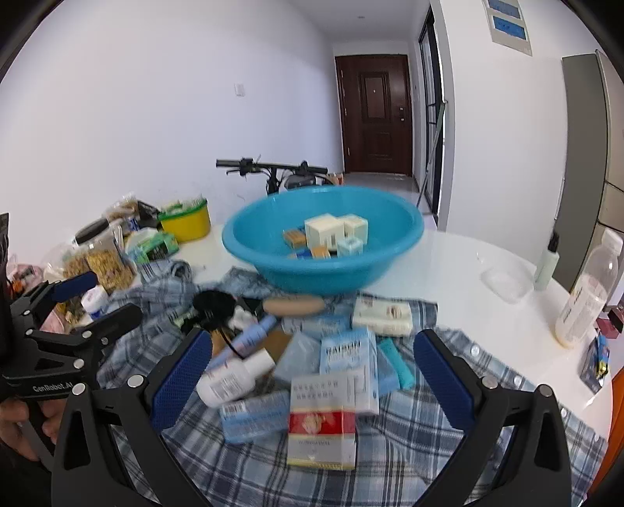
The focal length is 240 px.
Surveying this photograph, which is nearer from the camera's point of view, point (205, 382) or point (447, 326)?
point (205, 382)

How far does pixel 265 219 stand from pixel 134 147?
660 millimetres

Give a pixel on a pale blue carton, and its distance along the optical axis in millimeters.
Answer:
(347, 351), 224 millimeters

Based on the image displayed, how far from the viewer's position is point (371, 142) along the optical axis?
3.640 meters

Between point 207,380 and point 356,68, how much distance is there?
4380 mm

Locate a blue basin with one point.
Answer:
[250, 242]

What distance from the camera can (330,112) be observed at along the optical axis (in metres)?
2.989

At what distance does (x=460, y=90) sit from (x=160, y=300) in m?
1.665

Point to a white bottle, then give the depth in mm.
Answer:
(234, 376), 211 mm

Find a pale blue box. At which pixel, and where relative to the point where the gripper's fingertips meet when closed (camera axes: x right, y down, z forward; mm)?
(350, 246), offset (54, -57, 203)

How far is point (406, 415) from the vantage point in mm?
192

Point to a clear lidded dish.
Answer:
(507,283)

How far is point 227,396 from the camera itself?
0.204 meters

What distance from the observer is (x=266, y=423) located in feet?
0.609

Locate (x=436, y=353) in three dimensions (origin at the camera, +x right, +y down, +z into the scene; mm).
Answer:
(49, 36, 79)

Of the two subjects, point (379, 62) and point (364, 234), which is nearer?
point (364, 234)

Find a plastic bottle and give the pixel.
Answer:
[589, 289]

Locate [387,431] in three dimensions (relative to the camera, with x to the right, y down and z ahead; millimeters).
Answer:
(72, 162, 177)

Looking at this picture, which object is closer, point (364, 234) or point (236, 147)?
point (364, 234)

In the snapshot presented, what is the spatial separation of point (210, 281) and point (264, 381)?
25.3 cm

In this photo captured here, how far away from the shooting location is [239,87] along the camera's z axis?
1.129 m

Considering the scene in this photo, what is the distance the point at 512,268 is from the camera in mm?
367

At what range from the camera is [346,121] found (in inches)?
140.20
